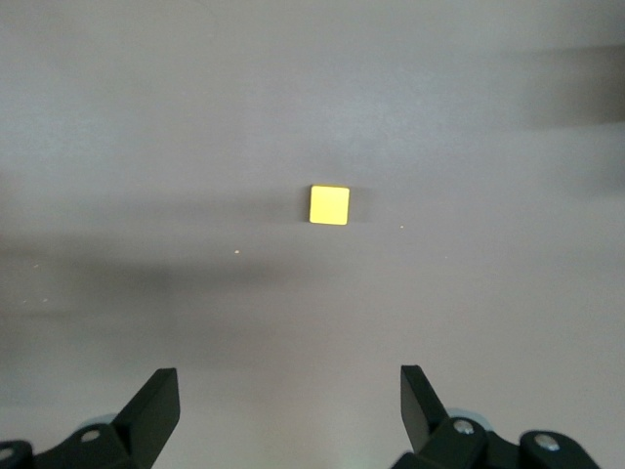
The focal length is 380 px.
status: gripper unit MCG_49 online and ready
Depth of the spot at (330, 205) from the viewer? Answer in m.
0.516 m
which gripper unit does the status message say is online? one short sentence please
the unit online is MCG_49.
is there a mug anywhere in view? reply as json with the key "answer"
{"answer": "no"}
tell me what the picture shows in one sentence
a small yellow block sits on a plain grey surface, with two black gripper fingers poking in at the bottom.
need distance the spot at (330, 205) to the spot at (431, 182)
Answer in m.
0.151 m
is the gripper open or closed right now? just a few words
it's open
